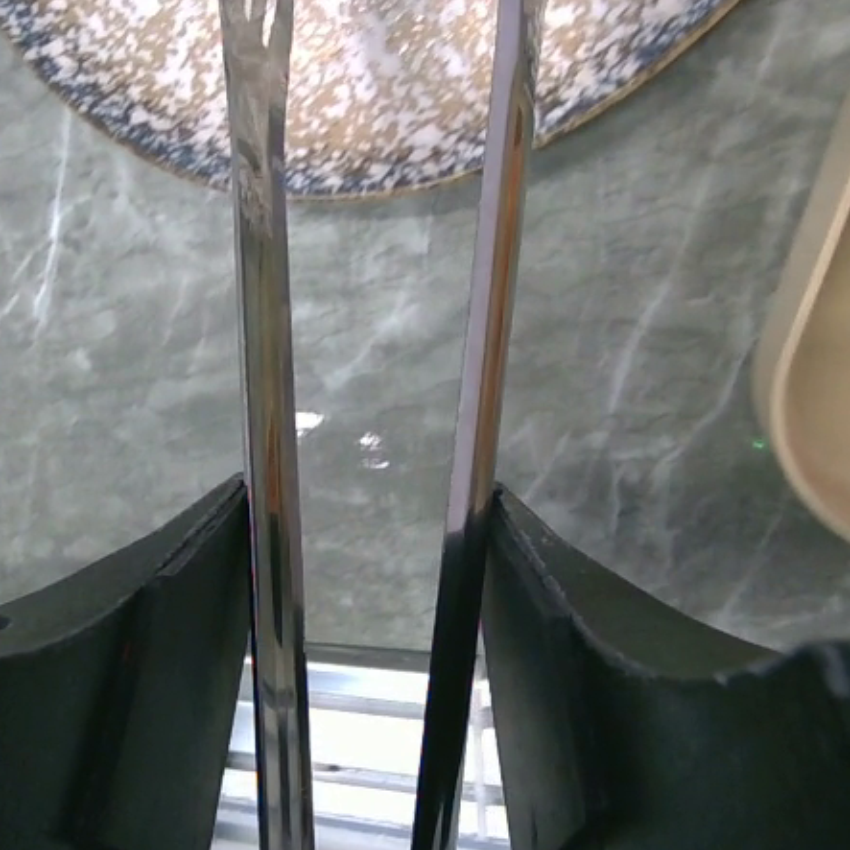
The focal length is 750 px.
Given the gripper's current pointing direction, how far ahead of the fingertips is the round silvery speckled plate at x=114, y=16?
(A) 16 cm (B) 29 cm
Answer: A
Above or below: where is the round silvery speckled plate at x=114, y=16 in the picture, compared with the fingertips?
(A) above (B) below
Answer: A
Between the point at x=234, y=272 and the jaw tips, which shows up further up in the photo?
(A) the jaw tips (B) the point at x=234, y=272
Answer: B
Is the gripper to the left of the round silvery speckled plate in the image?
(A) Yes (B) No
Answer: B
